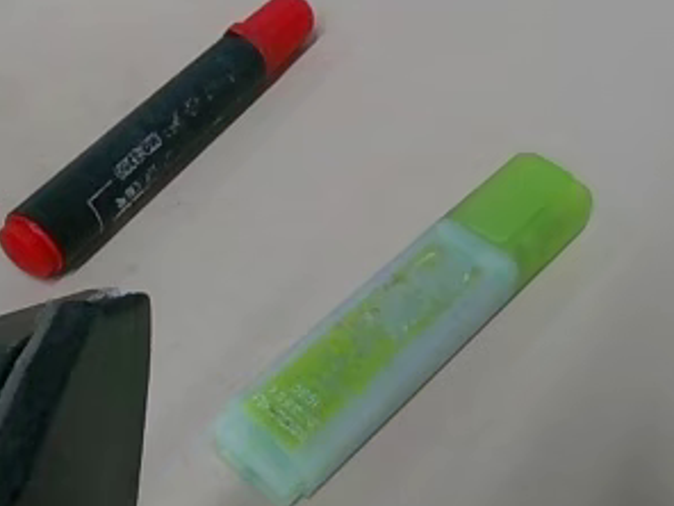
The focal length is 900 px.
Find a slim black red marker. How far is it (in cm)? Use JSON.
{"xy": [76, 213], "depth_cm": 19.9}
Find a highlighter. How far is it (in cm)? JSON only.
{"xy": [308, 413], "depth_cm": 16.5}
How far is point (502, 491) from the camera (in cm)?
16.6
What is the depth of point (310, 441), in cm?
16.3
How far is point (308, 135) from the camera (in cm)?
23.9
